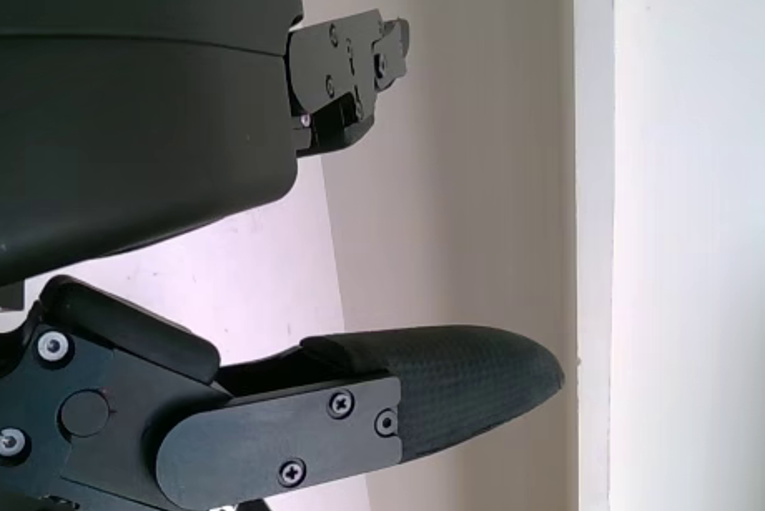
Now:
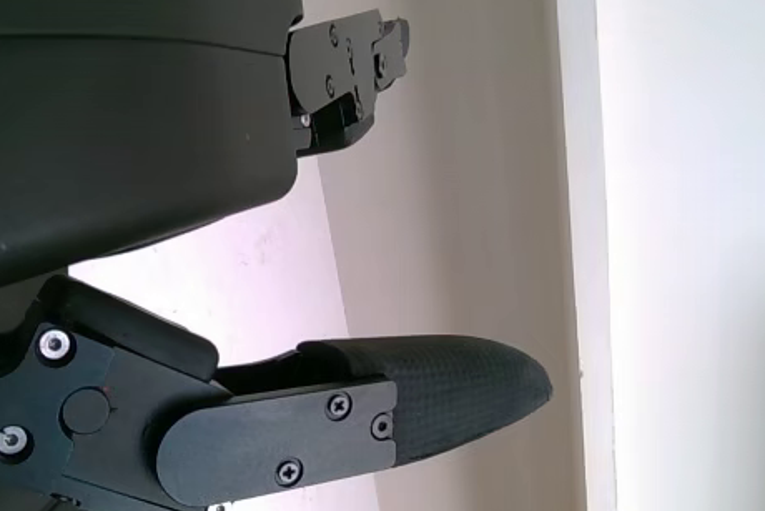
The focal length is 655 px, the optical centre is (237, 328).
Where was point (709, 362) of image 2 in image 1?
[714, 350]
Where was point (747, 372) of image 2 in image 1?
[754, 362]
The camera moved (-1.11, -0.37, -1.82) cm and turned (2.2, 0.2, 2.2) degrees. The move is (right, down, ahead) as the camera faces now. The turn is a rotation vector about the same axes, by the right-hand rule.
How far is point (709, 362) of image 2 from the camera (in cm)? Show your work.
In image 1: (714, 350)
Lens distortion: small
Corrected for the turn = (714, 350) rotated by (-2.2, -0.2, -2.2) degrees = (712, 357)
Disparity in y = 357 - 362 = -5 px, too small to triangulate
Depth by eye ≈ 41.6 cm
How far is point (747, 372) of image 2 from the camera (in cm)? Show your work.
In image 1: (754, 362)
Lens distortion: small
Corrected for the turn = (754, 362) rotated by (-2.2, -0.2, -2.2) degrees = (753, 367)
Disparity in x = 753 - 747 = 6 px, too small to triangulate
Depth by eye ≈ 41.1 cm
